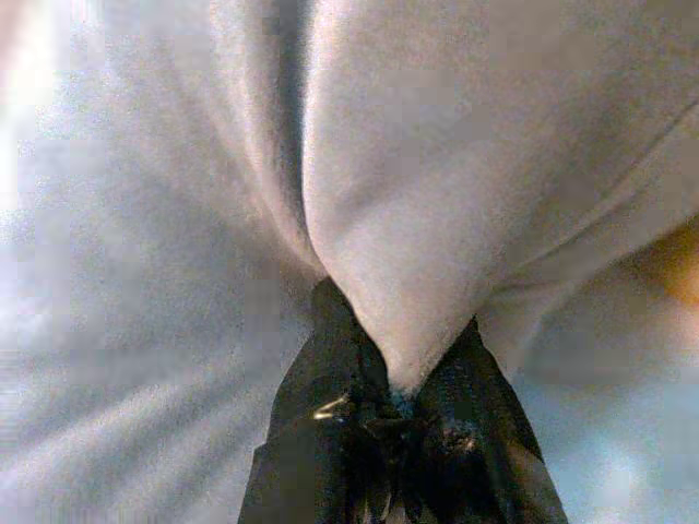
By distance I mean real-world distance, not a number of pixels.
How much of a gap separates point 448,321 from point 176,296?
0.195ft

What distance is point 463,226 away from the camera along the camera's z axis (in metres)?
0.062

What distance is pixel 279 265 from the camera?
93 millimetres

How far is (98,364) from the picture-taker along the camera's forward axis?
0.095m

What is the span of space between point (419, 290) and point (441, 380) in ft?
0.044

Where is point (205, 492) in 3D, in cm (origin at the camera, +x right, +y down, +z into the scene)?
(-3.0, 4.9, 9.3)

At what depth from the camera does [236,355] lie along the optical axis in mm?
96

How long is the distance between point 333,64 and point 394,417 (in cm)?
5.0

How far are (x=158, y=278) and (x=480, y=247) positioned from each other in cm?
6.7

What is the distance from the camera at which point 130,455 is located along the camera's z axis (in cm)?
9.5

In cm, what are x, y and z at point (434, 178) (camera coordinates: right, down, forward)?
(1.2, -1.1, 6.1)

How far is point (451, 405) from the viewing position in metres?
0.061

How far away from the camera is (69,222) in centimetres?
9.3

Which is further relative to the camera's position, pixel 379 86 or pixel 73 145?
pixel 73 145

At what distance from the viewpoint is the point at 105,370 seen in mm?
96

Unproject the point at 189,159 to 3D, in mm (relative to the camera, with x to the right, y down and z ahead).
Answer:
(-32, -20, 87)

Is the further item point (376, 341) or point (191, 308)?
point (191, 308)

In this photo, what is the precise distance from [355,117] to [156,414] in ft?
0.248

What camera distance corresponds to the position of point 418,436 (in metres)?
0.062
